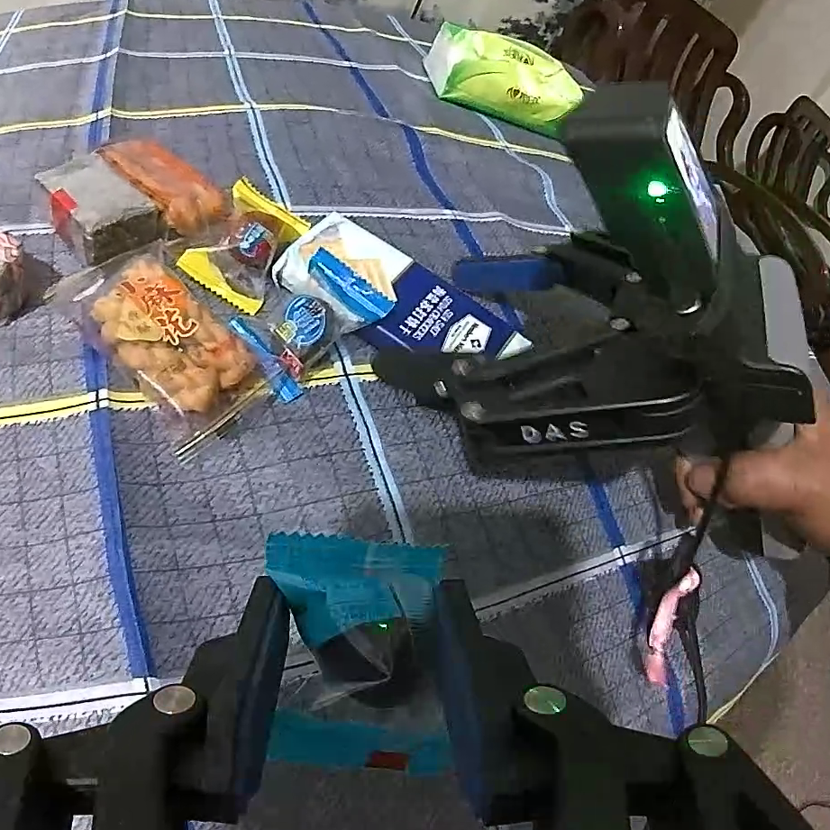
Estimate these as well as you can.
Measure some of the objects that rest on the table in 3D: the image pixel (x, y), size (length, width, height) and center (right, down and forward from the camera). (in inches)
1. clear bag of snacks: [132, 308], [4.1, 1.8, 0.8], [-4.1, -1.5, 7.8] in

